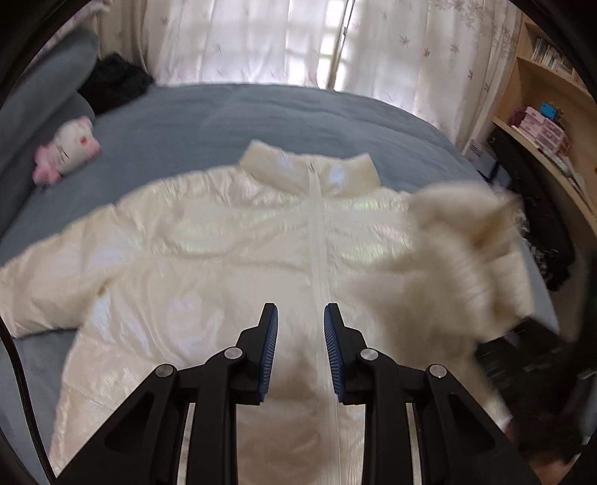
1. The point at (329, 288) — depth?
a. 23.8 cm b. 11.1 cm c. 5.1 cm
a
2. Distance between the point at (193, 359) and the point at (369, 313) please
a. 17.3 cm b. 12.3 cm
a
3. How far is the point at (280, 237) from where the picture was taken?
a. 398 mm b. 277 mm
b
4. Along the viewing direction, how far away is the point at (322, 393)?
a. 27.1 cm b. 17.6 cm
b
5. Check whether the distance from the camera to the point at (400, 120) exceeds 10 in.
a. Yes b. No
a
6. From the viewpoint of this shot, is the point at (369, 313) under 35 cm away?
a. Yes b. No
a
